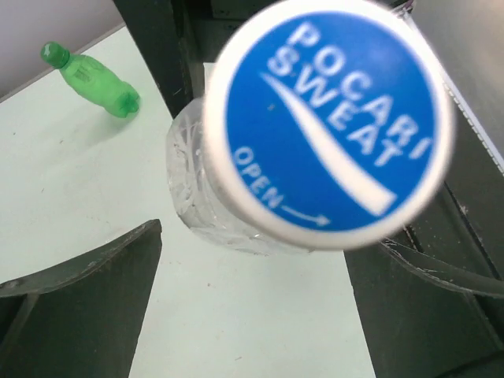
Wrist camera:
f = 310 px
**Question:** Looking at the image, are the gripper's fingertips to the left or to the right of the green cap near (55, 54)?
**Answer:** Right.

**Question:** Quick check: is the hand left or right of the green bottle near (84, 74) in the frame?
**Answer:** Right.

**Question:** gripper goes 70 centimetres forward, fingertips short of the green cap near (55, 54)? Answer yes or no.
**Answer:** No.

